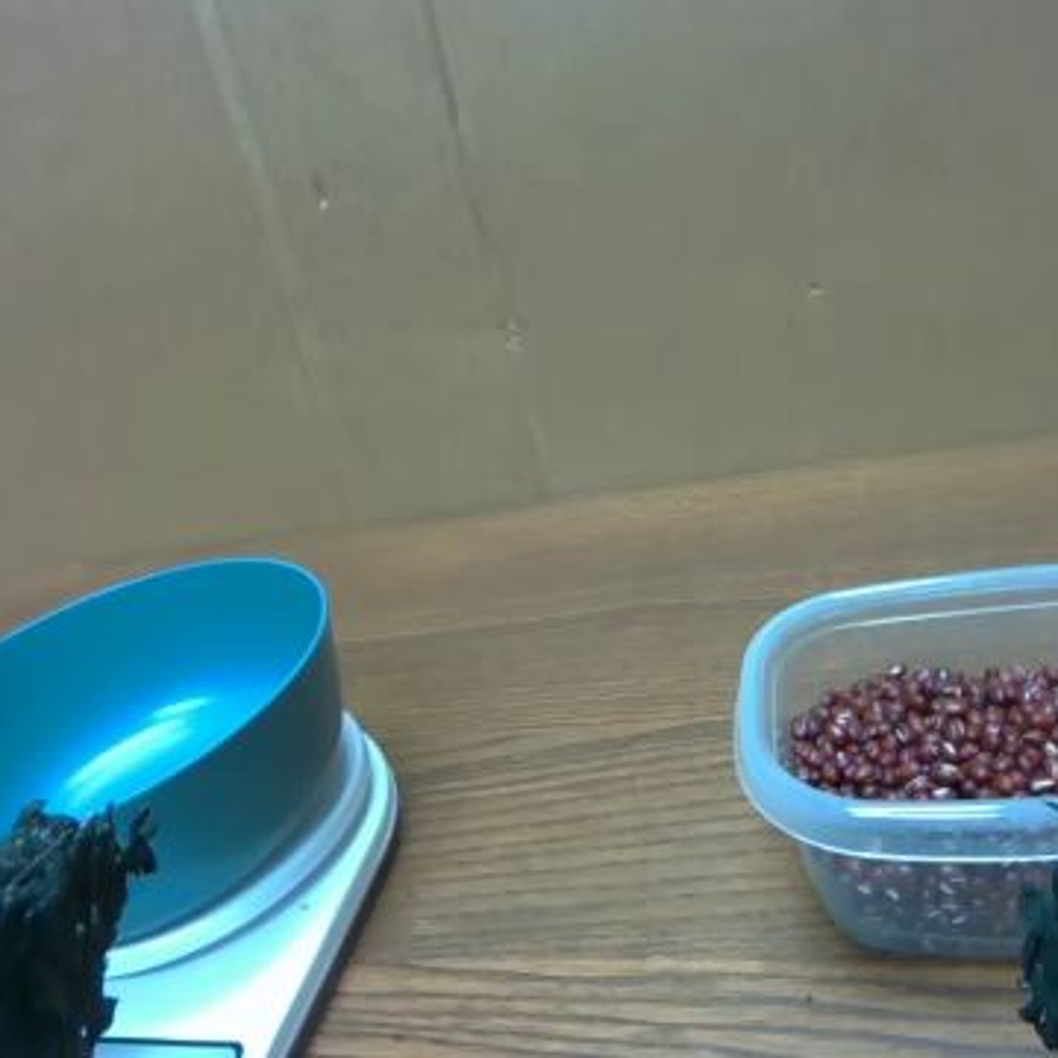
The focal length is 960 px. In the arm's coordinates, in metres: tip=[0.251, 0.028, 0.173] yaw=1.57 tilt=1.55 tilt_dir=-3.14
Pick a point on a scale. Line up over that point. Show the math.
Scale: pixel (218, 983)
Spot straight below the gripper: below the picture
Offset right in the picture ≈ -0.157 m
Offset up in the picture ≈ 0.139 m
Picture right, in the arm's axes = (cos(yaw), sin(yaw)) = (cos(1.57), sin(1.57)) = (0.001, 1.000)
Picture up, in the arm's axes = (-sin(yaw), cos(yaw)) = (-1.000, 0.001)
Move = offset right × picture right + offset up × picture up = -0.157 × (0.001, 1.000) + 0.139 × (-1.000, 0.001) = (-0.139, -0.157) m
New position = tip + move = (0.251, 0.028) + (-0.139, -0.157) = (0.112, -0.129) m
Distance to move = √((-0.139)² + (-0.157)²) = 0.210 m
Lined up to begin with (within 0.02 m)? 0.210 ≥ 0.02, so no
